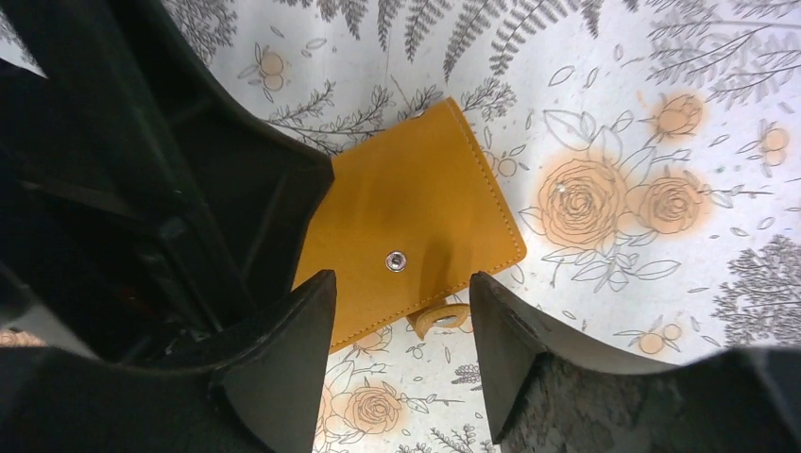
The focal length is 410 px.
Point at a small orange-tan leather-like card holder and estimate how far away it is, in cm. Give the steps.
Location: (413, 203)
Edges: (352, 148), (433, 304)
Size in pixels = sqrt((433 - 352)^2 + (304 - 148)^2) = 176 px
True size: about 7.5 cm
Distance from the camera = focal length * true size / size in pixels = 410 * 7.5 / 176 = 17.5 cm
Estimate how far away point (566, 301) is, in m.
0.194
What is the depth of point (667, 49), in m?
0.176
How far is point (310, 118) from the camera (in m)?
0.184
